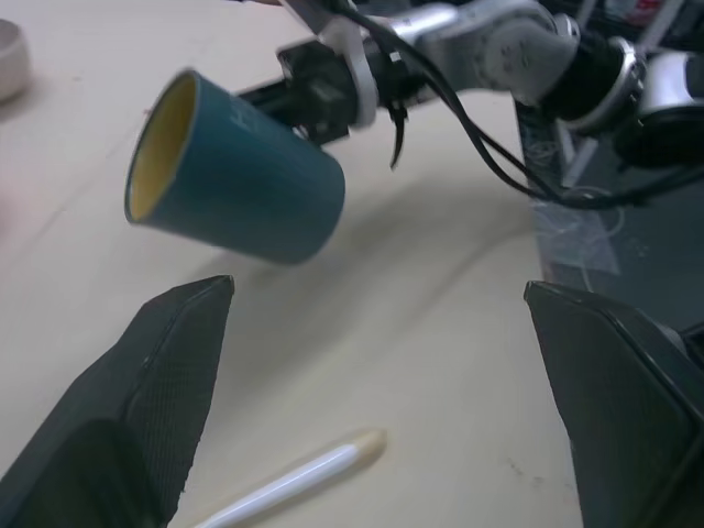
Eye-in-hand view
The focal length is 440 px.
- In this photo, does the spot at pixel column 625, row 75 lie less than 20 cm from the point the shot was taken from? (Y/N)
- N.
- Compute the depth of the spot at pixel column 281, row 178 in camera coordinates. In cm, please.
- Roughly 22.2 cm.
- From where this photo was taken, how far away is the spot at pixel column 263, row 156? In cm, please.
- Estimated at 21.2 cm.
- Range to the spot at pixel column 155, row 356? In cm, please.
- Roughly 6.3 cm from the viewpoint.
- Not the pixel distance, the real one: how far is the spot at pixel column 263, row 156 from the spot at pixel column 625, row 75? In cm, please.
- The distance is about 26.7 cm.
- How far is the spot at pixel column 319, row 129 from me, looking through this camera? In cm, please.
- Estimated at 26.7 cm.
